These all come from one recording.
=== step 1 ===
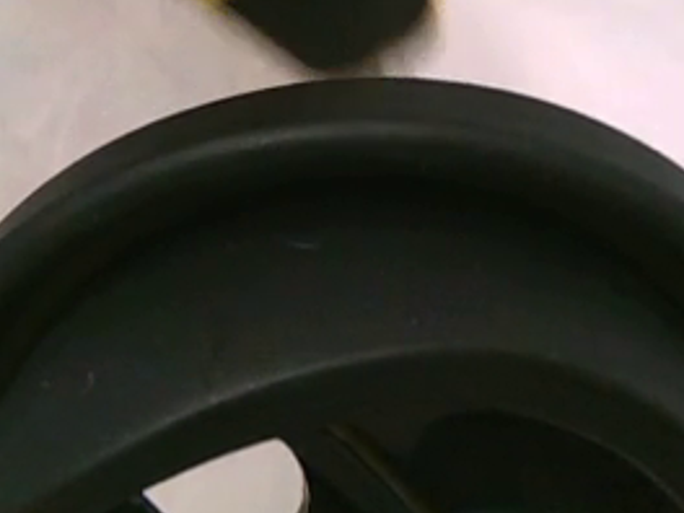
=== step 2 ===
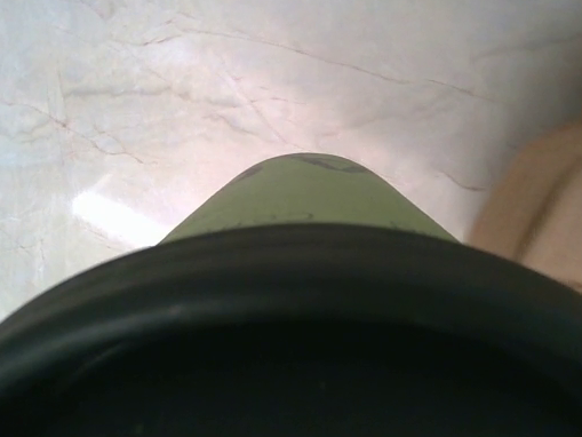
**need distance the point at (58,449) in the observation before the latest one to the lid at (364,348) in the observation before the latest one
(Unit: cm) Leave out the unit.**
2.3

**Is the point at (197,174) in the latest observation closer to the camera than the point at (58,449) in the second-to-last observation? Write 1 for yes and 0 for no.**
0

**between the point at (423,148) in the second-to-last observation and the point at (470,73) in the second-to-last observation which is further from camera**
point at (470,73) in the second-to-last observation

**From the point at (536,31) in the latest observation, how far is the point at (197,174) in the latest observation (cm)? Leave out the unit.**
20.4

